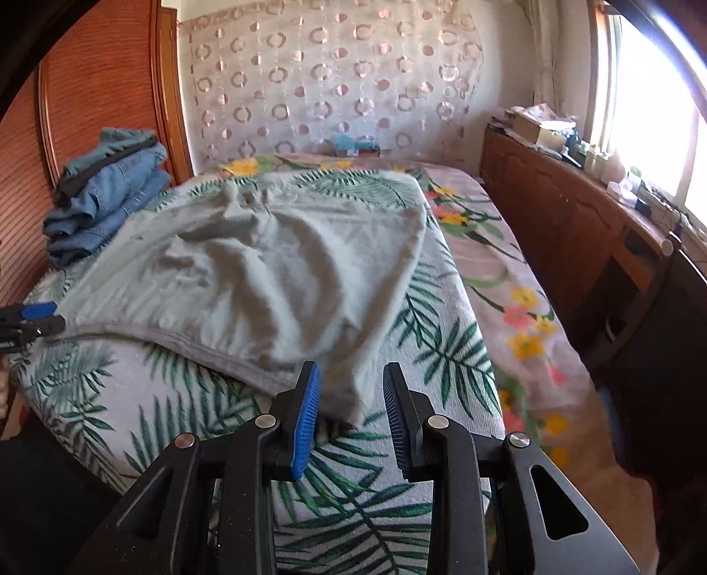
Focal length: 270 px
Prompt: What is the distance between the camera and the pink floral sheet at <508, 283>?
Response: 0.66 m

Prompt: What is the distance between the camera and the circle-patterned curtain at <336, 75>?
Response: 1.52 m

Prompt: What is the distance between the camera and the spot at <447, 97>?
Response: 1.53 m

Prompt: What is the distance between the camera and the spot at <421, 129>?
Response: 1.74 m

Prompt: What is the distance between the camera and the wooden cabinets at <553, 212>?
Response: 1.07 m

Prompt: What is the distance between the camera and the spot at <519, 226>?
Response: 1.39 m

